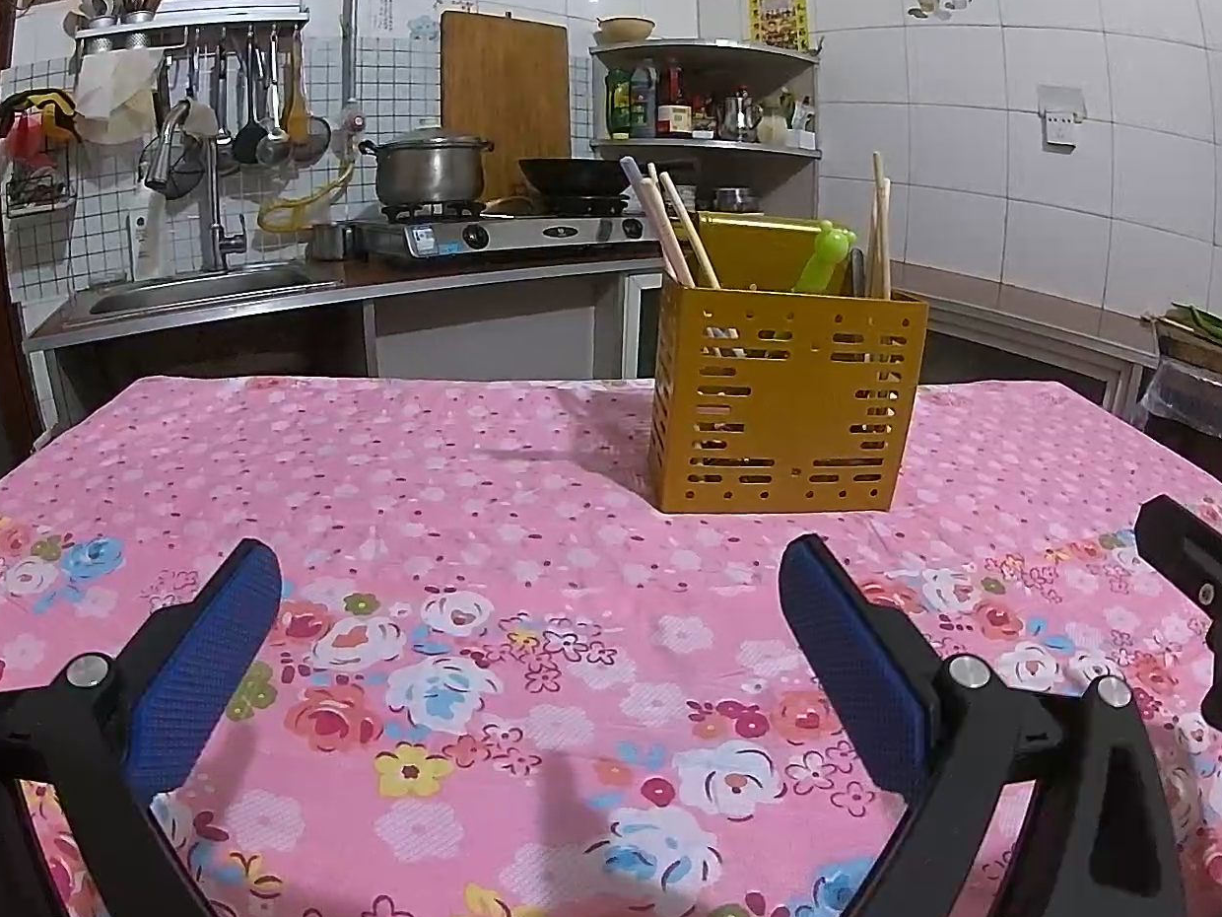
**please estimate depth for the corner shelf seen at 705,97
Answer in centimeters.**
Roughly 181.0 cm.

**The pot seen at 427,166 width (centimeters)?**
Roughly 23.5 cm.

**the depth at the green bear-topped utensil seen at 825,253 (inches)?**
Roughly 14.2 in.

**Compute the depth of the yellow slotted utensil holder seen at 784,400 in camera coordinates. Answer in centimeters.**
Roughly 31.5 cm.

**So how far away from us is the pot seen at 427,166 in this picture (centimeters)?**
Roughly 124.0 cm.

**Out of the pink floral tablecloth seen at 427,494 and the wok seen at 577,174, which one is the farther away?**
The wok.

